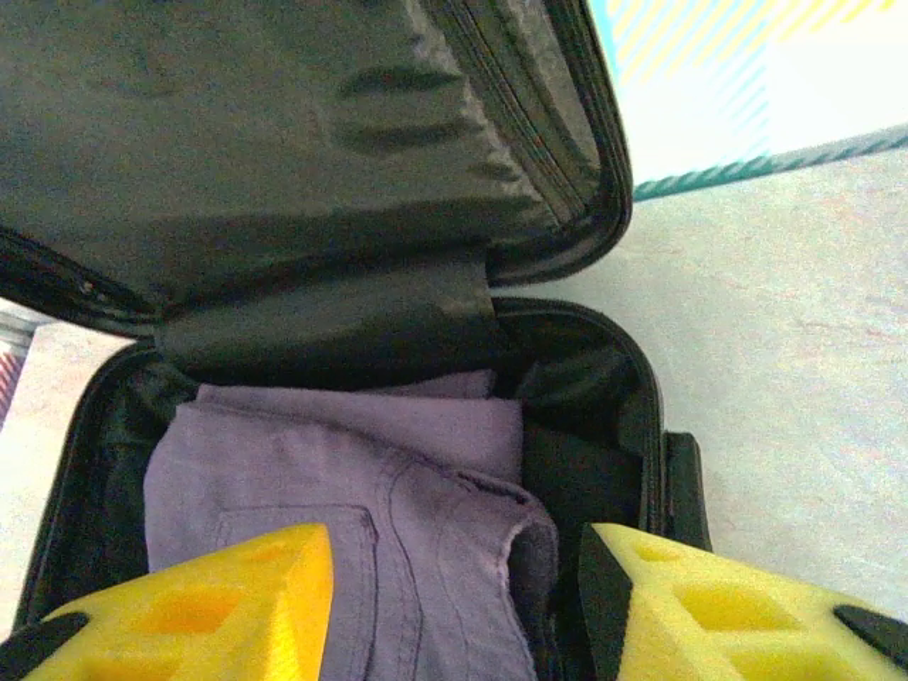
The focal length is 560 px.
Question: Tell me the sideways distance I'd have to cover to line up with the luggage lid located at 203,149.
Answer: Left by 94 mm.

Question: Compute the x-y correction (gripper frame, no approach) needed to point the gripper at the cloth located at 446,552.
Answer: Left by 2 mm; down by 98 mm.

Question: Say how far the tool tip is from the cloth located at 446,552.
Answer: 134 mm.

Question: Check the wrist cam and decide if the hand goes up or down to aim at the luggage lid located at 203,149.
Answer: Up.

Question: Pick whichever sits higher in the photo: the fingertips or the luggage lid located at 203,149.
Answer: The luggage lid located at 203,149.

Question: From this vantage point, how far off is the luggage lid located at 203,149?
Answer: 208 mm.

